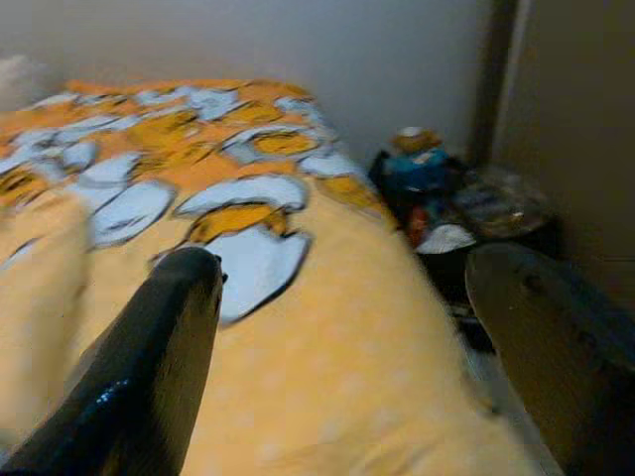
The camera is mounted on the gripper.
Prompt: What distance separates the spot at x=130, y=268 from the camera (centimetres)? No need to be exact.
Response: 35 centimetres

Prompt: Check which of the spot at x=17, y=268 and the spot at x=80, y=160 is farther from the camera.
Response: the spot at x=80, y=160

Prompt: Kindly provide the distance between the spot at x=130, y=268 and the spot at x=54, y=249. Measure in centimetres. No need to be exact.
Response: 7 centimetres

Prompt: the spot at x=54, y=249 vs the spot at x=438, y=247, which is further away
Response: the spot at x=438, y=247

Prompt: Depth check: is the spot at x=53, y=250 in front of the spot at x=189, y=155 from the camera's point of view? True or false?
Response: true

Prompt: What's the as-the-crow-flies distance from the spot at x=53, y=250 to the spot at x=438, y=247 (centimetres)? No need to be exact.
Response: 76 centimetres

